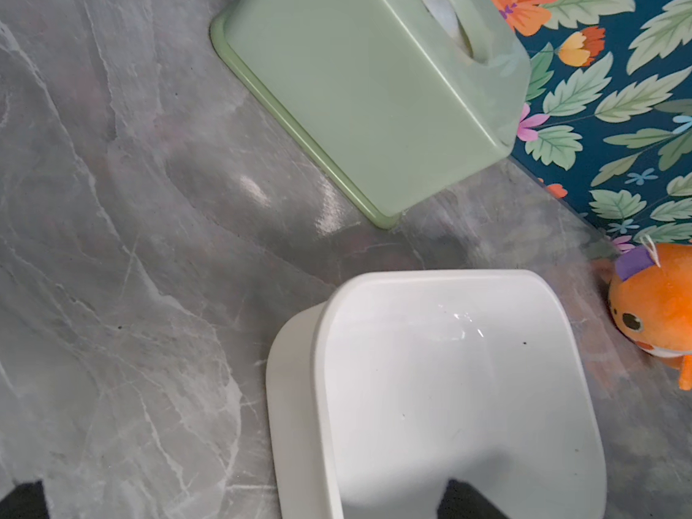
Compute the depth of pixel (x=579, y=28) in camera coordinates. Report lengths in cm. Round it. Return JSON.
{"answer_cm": 42}

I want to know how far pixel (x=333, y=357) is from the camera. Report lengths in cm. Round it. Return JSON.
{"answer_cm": 27}

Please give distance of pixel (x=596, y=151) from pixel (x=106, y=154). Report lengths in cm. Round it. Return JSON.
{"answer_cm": 53}

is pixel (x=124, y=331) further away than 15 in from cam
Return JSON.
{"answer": false}

